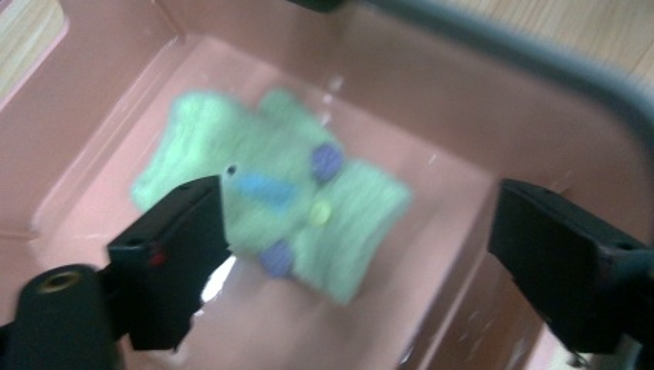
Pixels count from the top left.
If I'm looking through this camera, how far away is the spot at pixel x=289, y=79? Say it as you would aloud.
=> twenty-one centimetres
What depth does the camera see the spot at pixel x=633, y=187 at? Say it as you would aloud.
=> ten centimetres
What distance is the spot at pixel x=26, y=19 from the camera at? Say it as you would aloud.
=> twenty-five centimetres
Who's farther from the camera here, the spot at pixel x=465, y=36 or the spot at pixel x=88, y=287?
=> the spot at pixel x=465, y=36
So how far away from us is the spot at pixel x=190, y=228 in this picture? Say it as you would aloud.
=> eight centimetres
